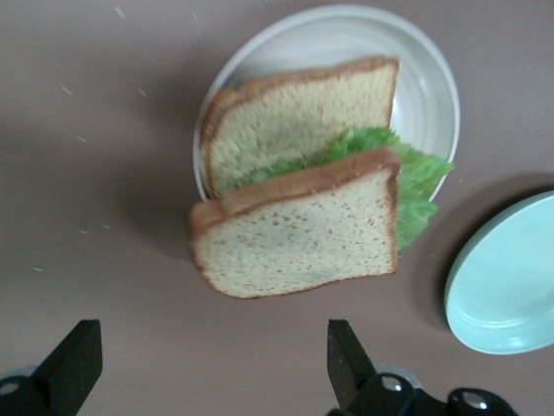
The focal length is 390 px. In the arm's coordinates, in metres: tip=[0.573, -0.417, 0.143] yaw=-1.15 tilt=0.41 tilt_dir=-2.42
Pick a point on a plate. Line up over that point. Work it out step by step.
Plate: pixel (499, 284)
Going straight down, the gripper lands at: (205, 222)
Gap right in the picture ~ 0.300 m
Gap up in the picture ~ -0.152 m
Picture right, in the arm's axes = (cos(yaw), sin(yaw)) = (cos(-1.15), sin(-1.15)) = (0.408, -0.913)
Picture up, in the arm's axes = (-sin(yaw), cos(yaw)) = (0.913, 0.408)
Move = gap right * picture right + gap up * picture up = 0.300 * (0.408, -0.913) + (-0.152) * (0.913, 0.408) = (-0.016, -0.336) m
New position = tip + move = (0.573, -0.417) + (-0.016, -0.336) = (0.557, -0.753) m
Distance to move = sqrt((-0.016)**2 + (-0.336)**2) = 0.336 m
Lined up before the move (within 0.02 m)? 0.336 >= 0.02, so no
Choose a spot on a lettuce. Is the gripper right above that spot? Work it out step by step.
Lettuce: pixel (422, 172)
Going straight down, the gripper lands at: (205, 222)
Gap right in the picture ~ 0.160 m
Gap up in the picture ~ 0.006 m
Picture right, in the arm's axes = (cos(yaw), sin(yaw)) = (cos(-1.15), sin(-1.15)) = (0.408, -0.913)
Picture up, in the arm's axes = (-sin(yaw), cos(yaw)) = (0.913, 0.408)
Move = gap right * picture right + gap up * picture up = 0.160 * (0.408, -0.913) + 0.006 * (0.913, 0.408) = (0.071, -0.144) m
New position = tip + move = (0.573, -0.417) + (0.071, -0.144) = (0.644, -0.561) m
Distance to move = sqrt(0.071**2 + (-0.144)**2) = 0.161 m
Lined up (within 0.02 m)? 0.161 >= 0.02, so no
